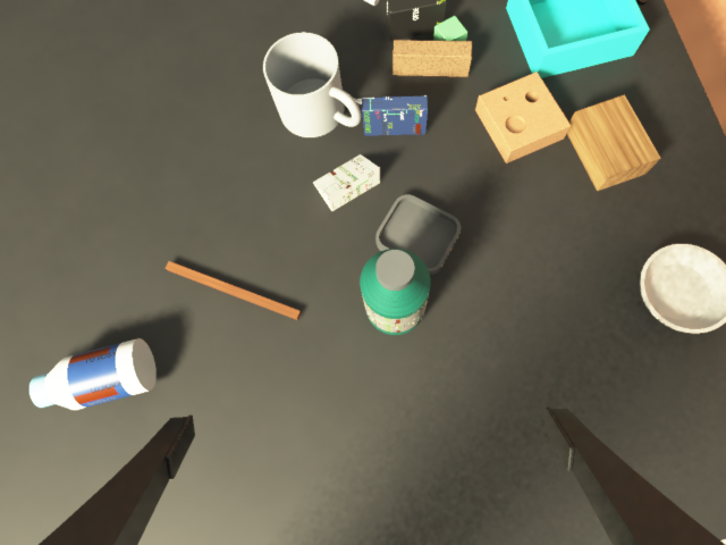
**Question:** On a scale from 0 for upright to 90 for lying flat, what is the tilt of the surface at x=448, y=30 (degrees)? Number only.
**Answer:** 89

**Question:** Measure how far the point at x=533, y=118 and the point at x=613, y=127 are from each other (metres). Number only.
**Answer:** 0.078

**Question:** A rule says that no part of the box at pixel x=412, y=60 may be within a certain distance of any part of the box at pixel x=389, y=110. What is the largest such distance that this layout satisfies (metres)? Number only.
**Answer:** 0.059

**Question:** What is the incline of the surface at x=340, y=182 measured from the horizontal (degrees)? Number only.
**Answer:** 40

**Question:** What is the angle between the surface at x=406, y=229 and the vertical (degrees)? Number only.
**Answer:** 90

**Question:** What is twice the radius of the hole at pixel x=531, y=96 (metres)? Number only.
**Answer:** 0.014

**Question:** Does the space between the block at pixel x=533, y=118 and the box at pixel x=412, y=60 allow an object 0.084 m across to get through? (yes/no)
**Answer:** no

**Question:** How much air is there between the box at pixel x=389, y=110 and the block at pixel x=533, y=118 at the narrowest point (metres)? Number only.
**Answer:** 0.057

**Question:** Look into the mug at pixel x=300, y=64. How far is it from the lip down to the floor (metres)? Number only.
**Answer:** 0.071

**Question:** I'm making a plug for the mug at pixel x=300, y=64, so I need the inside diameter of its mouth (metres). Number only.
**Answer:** 0.071

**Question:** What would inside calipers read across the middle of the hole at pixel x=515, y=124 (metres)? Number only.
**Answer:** 0.022

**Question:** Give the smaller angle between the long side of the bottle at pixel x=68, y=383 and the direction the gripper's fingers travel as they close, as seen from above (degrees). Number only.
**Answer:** 13

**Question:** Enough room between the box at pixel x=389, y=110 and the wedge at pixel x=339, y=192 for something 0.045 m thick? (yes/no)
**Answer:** no

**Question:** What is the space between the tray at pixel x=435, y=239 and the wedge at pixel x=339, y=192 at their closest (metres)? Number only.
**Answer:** 0.031

